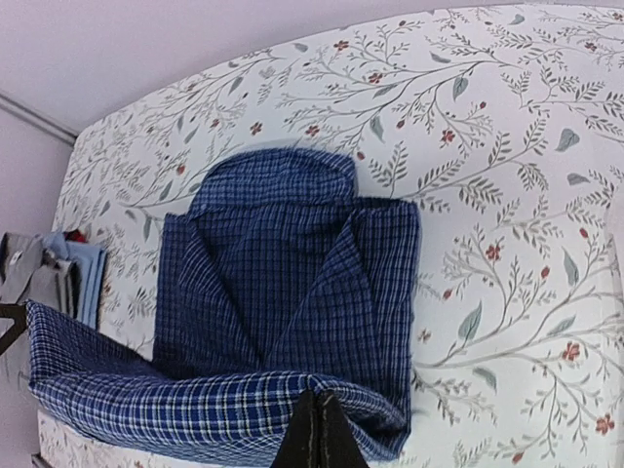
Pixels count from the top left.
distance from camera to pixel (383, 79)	13.3 inches.
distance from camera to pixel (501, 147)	10.5 inches.
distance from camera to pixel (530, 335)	8.6 inches.
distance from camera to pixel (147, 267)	15.7 inches.
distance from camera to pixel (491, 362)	8.9 inches.
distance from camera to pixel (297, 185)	12.7 inches.
